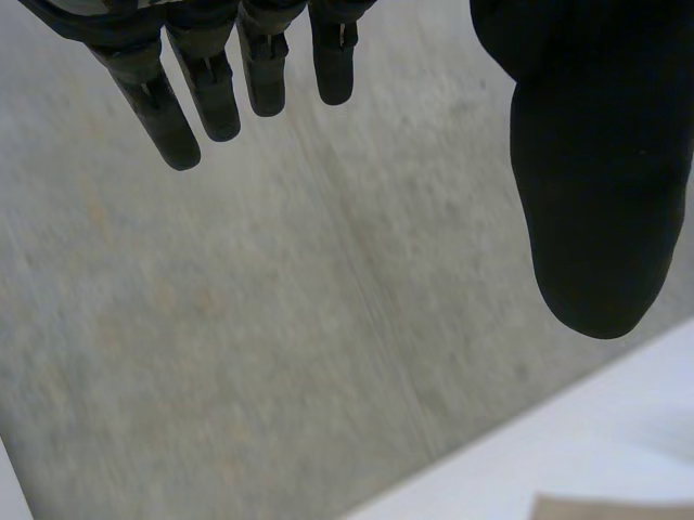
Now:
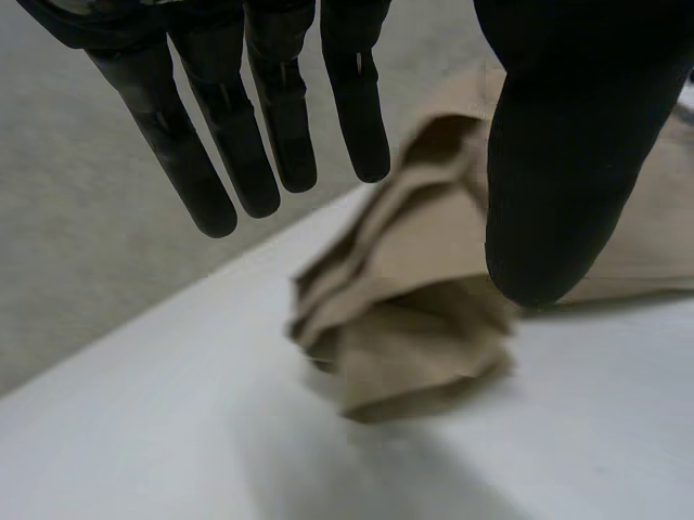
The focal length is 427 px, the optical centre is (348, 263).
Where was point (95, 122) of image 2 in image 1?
[285, 363]
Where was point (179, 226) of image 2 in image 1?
[338, 458]
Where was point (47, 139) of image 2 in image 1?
[246, 377]
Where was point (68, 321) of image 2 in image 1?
out of view
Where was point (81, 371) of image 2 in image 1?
out of view
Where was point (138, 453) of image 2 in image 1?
out of view
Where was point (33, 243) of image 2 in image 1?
[217, 467]
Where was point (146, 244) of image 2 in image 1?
[308, 473]
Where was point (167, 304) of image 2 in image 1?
out of view
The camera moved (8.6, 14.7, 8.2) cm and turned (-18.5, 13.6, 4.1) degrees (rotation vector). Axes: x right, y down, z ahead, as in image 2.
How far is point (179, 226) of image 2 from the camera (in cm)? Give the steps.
In image 1: (338, 458)
Lens distortion: small
Without the rotation = (338, 458) rotated by (18.5, -13.6, -4.1) degrees = (247, 315)
Parallax in y = 315 - 226 = 89 px
Pixels from centre = 315 - 263 = 52 px
Depth = (focal length * move down - pixels from centre * move ahead) / parallax = (427 * 14.7 - 52 * 8.2) / 89 = (6276.9 - 426.4) / 89 = 5850.5 / 89 = 65.7 cm
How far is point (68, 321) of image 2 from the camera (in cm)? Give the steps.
In image 1: out of view, so can't triangulate
Depth by eye ≈ 60.8 cm
